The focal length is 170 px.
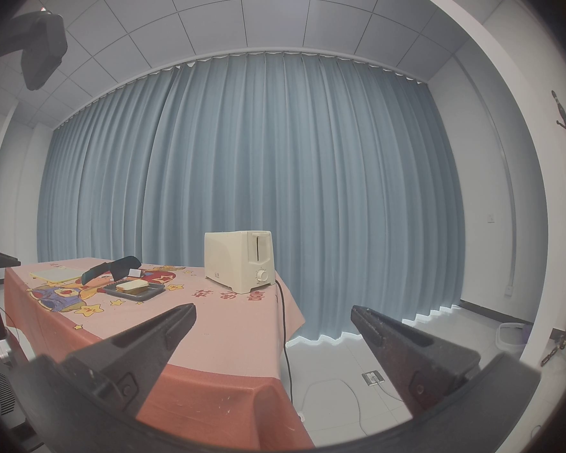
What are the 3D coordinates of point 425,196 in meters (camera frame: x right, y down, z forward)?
(1.310, -0.274, 1.263)

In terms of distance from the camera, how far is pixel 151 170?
115.3 centimetres

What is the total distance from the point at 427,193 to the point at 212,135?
1.979 meters

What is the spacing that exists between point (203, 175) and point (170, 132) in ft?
2.003

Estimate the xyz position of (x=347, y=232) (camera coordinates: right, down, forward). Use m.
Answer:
(0.491, 0.049, 1.237)

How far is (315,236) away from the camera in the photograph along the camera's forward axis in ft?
3.999

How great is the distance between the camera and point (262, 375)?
146mm

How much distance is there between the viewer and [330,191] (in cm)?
125.2

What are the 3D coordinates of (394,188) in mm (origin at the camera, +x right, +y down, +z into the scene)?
(943, -314, 1259)

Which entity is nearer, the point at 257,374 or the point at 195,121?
the point at 257,374

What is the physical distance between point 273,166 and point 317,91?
0.880m

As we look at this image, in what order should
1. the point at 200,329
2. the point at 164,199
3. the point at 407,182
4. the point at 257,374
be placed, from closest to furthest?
1. the point at 257,374
2. the point at 200,329
3. the point at 164,199
4. the point at 407,182

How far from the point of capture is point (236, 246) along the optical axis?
41.2 cm

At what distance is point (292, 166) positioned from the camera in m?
1.231

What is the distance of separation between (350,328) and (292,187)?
1.210 m

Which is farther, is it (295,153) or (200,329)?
(295,153)

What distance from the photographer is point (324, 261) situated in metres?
1.229

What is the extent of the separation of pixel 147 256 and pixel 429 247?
2449 mm

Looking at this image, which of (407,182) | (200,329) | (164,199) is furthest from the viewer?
(407,182)

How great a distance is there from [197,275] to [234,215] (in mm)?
680

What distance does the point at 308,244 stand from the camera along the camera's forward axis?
1.226 metres

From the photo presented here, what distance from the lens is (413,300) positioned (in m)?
1.220

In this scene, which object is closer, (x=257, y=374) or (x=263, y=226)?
(x=257, y=374)
